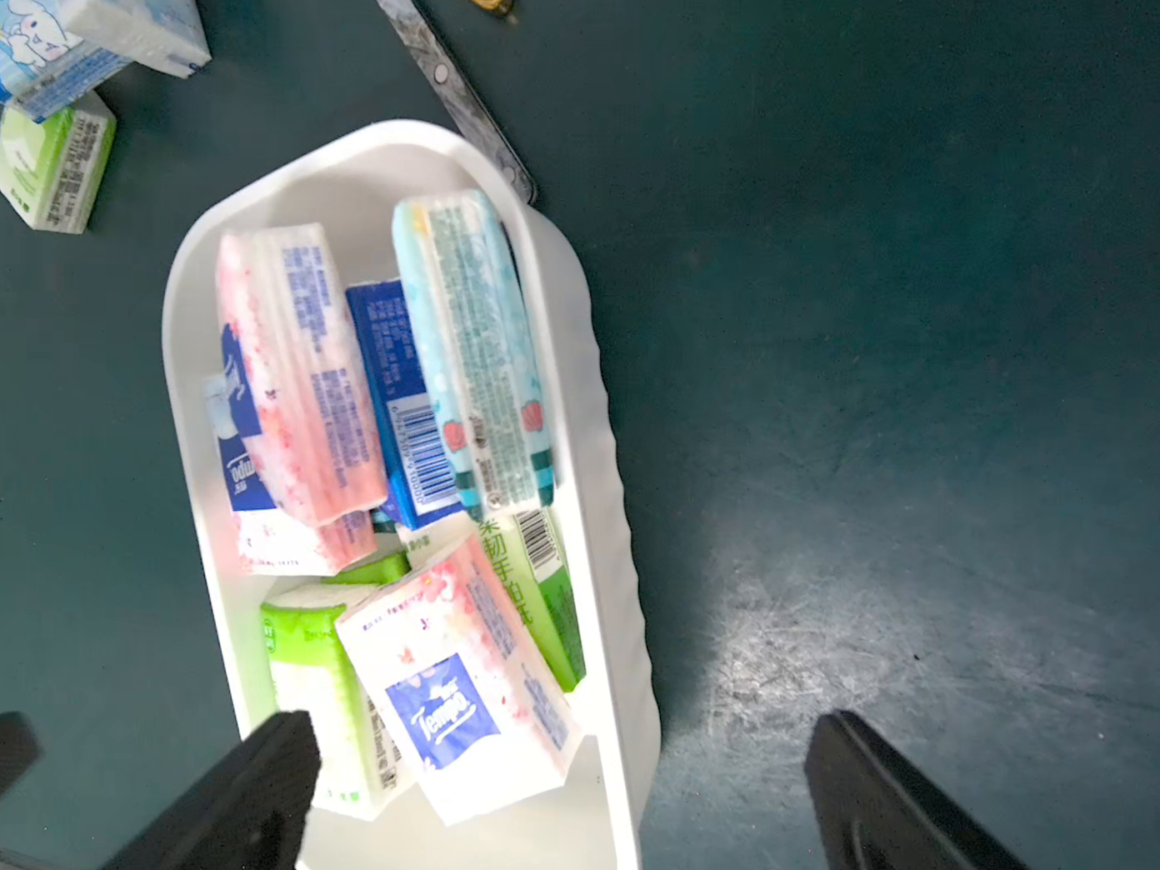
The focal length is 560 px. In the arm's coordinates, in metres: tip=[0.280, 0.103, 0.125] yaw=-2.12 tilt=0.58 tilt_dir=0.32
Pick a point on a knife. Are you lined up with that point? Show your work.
Knife: pixel (441, 74)
Where the gripper would land: (709, 556)
Error right in the image ≈ -0.104 m
Error up in the image ≈ 0.166 m
Image right, in the arm's axes = (cos(yaw), sin(yaw)) = (cos(-2.12), sin(-2.12)) = (-0.522, -0.853)
Image up, in the arm's axes = (-sin(yaw), cos(yaw)) = (0.853, -0.522)
Move = error right × image right + error up × image up = -0.104 × (-0.522, -0.853) + 0.166 × (0.853, -0.522) = (0.196, 0.002) m
Goal = tip + move = (0.280, 0.103) + (0.196, 0.002) = (0.476, 0.105) m
Length of the move = √(0.196² + 0.002²) = 0.196 m
Lined up (within 0.02 m)? 0.196 ≥ 0.02, so no
